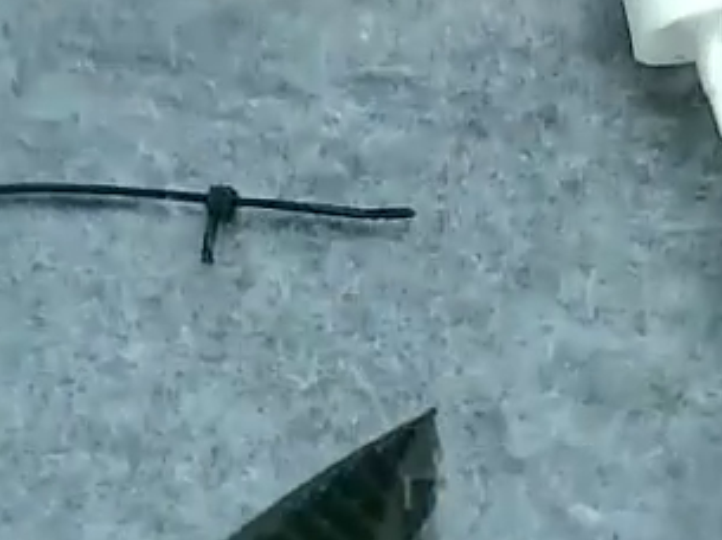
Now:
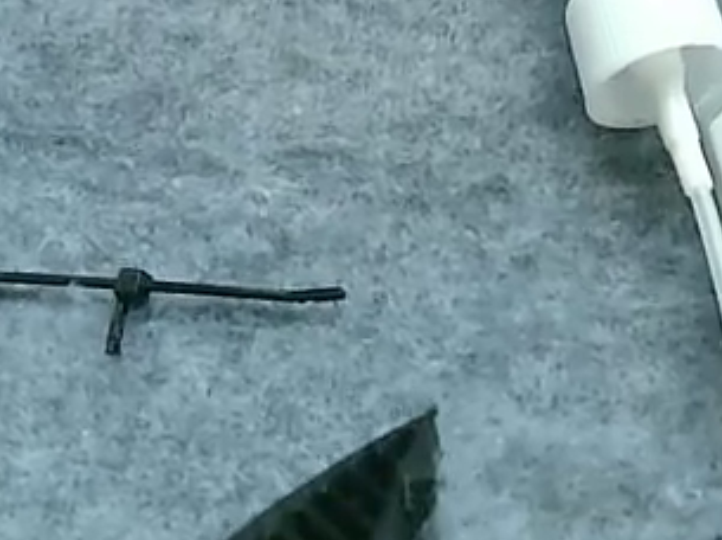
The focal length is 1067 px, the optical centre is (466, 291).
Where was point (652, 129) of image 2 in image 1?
[690, 67]
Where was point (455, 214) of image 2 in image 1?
[511, 139]
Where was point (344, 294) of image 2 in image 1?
[412, 213]
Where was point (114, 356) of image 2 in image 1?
[209, 264]
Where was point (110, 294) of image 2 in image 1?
[201, 208]
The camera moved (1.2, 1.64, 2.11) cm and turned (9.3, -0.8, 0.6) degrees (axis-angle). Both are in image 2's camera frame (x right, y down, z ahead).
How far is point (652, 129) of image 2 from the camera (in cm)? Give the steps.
Match in image 1: (690, 67)
Lens distortion: small
Corrected for the turn = (690, 67) rotated by (-9.3, 0.8, -0.6) degrees = (699, 241)
Disparity in y = 241 - 129 = 112 px
Pixels from centre = 241 - 291 = -50 px
Depth = (focal length × move down - pixels from centre × move ahead) / disparity = (1067 × 1.64 - (-50) × 2.11) / 112 = (1749.88 - (-105.5)) / 112 = 1855.38 / 112 = 16.6 cm
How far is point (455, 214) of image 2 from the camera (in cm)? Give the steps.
Match in image 1: (511, 139)
Lens distortion: small
Corrected for the turn = (511, 139) rotated by (-9.3, 0.8, -0.6) degrees = (525, 313)
Disparity in y = 313 - 214 = 99 px
Pixels from centre = 313 - 291 = 22 px
Depth = (focal length × move down - pixels from centre × move ahead) / disparity = (1067 × 1.64 - 22 × 2.11) / 99 = (1749.88 - 46.42) / 99 = 1703.46 / 99 = 17.2 cm
